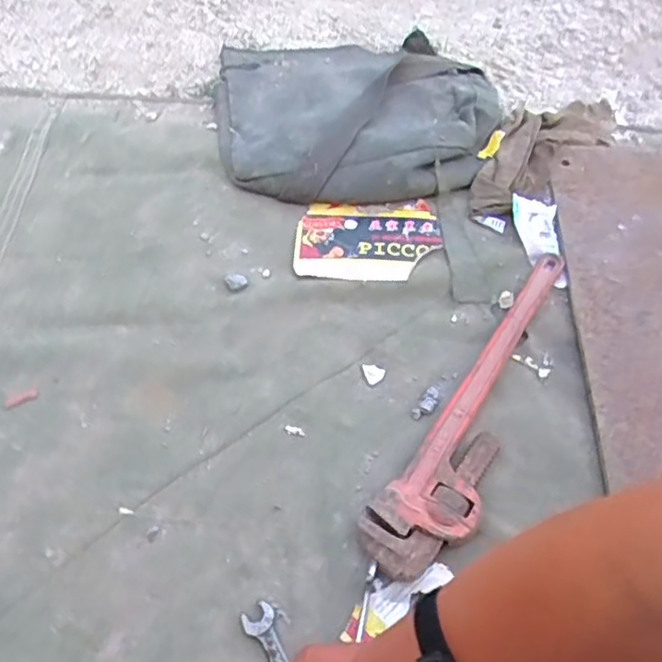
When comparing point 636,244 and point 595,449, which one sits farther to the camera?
point 636,244

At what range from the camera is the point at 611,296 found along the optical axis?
69.5 centimetres

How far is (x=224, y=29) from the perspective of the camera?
3.159 feet

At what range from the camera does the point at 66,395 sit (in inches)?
25.35

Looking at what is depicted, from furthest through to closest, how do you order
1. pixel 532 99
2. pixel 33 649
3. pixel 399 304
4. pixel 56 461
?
pixel 532 99 > pixel 399 304 > pixel 56 461 > pixel 33 649

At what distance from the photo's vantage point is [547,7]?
3.198 ft

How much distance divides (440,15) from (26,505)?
2.800 ft

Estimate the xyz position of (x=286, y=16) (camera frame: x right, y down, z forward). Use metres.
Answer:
(-0.068, -0.477, 0.989)

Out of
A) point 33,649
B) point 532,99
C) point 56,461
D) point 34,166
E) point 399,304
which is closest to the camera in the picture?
point 33,649

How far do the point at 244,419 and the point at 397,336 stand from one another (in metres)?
0.180

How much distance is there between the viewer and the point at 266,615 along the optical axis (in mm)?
552

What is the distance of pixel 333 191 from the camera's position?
756 millimetres

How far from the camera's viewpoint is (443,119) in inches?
31.83

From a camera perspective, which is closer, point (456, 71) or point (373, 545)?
point (373, 545)

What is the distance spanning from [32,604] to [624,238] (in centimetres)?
69.5

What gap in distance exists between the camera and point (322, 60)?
91.1 centimetres

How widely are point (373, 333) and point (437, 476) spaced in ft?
0.556

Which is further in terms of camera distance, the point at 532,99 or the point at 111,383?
the point at 532,99

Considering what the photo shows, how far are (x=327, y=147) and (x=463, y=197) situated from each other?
6.63 inches

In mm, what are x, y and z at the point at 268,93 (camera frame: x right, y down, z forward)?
(-82, -311, 856)

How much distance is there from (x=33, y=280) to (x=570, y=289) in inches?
23.03

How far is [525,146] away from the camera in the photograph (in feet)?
2.554

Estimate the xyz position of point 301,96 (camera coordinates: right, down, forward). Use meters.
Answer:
(-0.038, -0.307, 0.855)
